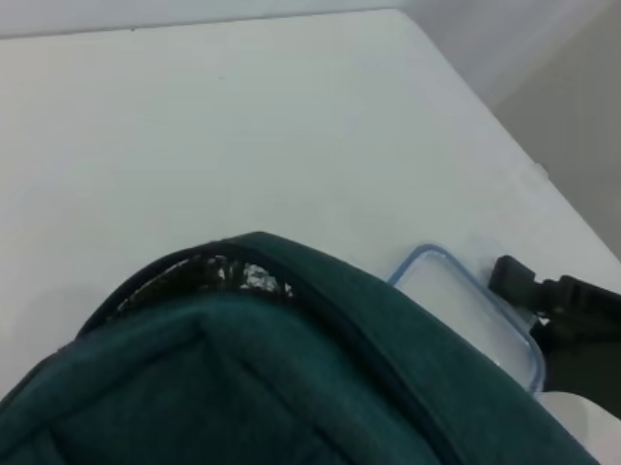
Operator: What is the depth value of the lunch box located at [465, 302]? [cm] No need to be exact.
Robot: 61 cm
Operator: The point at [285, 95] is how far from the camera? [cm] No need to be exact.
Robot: 62 cm
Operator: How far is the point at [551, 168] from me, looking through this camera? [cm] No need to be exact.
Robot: 181 cm
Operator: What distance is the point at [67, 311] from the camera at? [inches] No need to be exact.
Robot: 15 in
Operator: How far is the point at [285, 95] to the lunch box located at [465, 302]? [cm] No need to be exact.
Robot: 19 cm
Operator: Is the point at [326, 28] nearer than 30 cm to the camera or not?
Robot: no
